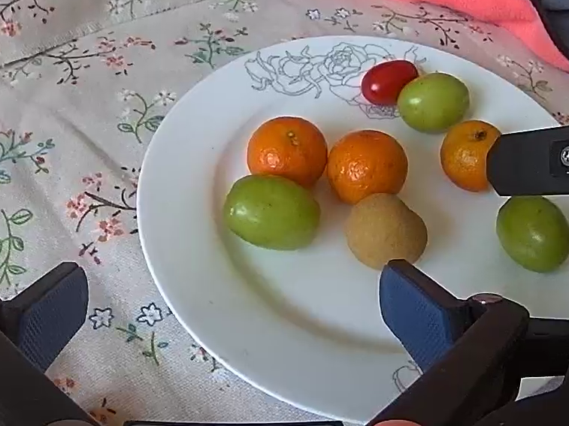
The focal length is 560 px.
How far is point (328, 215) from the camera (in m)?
0.232
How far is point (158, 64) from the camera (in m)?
0.316
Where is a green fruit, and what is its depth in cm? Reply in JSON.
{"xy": [270, 211], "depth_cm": 20.7}
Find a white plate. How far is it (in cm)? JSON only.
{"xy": [295, 323], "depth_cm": 19.3}
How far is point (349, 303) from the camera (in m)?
0.203
